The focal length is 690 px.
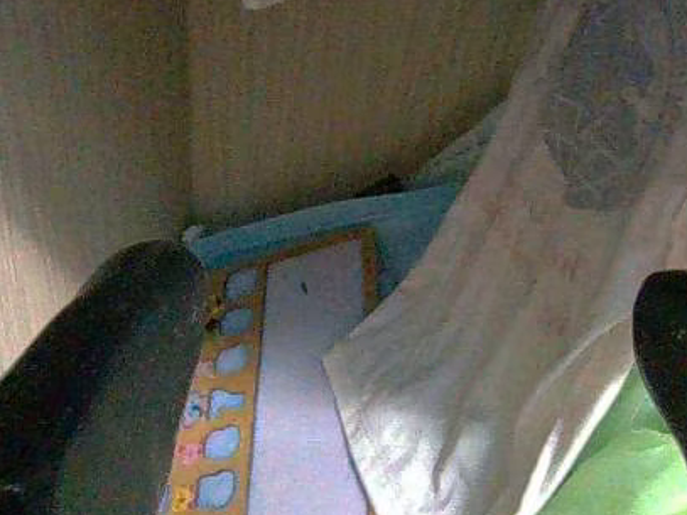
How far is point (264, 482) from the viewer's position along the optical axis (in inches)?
20.02

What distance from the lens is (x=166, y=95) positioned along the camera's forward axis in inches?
22.13

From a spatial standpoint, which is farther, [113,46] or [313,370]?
[313,370]

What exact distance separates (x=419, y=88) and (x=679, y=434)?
0.559 metres

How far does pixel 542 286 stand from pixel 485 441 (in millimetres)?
107

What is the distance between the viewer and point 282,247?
0.685 metres

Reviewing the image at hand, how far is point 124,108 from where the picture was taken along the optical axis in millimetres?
490

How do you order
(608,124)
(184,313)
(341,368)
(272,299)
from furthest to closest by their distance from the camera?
(272,299) > (341,368) > (608,124) > (184,313)

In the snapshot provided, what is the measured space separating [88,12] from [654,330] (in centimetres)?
40.9

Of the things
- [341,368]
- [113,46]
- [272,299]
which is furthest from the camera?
[272,299]

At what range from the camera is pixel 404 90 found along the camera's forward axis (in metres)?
0.623

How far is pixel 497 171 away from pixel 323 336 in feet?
0.662

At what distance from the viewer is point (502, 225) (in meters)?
0.486

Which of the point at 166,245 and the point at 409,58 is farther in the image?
the point at 409,58

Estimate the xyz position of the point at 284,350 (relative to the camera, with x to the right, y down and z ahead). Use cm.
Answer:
(-4.9, 7.8, 58.3)

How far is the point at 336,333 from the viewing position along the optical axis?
580mm

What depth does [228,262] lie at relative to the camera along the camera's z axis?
69.7 centimetres

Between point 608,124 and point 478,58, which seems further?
point 478,58

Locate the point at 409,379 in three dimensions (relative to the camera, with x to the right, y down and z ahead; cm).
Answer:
(4.9, 8.9, 50.8)

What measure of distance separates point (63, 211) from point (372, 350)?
247mm

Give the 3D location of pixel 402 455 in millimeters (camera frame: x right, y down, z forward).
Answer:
(41, 136, 476)

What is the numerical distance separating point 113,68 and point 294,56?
0.190 meters

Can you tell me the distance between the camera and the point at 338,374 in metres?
0.542
